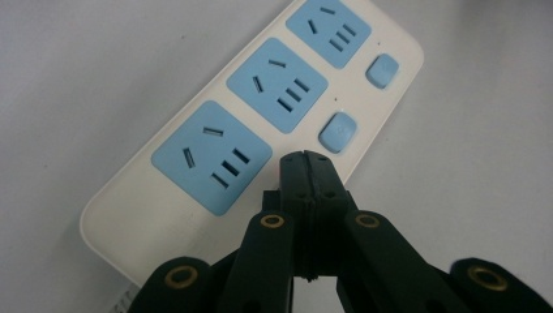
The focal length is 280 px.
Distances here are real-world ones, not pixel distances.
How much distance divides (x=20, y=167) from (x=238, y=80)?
0.102 m

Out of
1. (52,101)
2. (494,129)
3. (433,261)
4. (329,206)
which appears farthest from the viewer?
(494,129)

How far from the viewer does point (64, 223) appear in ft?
0.395

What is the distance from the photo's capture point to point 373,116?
0.428ft

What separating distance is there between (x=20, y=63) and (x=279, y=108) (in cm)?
12.4

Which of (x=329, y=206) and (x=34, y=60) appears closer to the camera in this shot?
(x=329, y=206)

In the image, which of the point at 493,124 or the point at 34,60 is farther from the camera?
the point at 493,124

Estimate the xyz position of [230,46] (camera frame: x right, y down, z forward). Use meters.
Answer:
(-0.026, -0.061, 0.157)

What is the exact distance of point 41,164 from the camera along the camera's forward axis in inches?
4.87

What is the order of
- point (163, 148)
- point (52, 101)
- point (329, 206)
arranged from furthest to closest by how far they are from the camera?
point (52, 101)
point (163, 148)
point (329, 206)

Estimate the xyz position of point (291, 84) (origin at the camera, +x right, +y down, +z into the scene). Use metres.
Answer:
(0.007, -0.032, 0.125)

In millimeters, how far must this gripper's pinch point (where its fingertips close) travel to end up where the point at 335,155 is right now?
20

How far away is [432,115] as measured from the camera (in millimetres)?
175

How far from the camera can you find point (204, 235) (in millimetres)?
103

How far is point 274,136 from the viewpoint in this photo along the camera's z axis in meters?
0.117

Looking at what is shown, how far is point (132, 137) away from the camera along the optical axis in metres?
0.134

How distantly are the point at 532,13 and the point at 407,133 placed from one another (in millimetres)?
164

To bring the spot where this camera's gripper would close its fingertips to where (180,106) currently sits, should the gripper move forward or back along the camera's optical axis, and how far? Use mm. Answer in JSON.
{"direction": "forward", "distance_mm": 30}

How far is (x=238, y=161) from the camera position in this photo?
112mm

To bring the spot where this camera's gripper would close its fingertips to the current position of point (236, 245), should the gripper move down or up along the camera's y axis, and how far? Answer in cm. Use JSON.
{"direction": "down", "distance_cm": 2.6}

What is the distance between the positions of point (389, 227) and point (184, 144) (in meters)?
0.078

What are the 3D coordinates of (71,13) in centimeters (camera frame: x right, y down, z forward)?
(-10.4, -7.2, 14.2)

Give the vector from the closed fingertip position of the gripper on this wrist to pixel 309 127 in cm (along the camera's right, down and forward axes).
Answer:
(0.5, -2.0, 0.8)

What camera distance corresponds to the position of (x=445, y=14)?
19.9cm

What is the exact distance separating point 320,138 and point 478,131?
126mm

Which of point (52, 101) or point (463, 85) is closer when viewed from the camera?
point (52, 101)
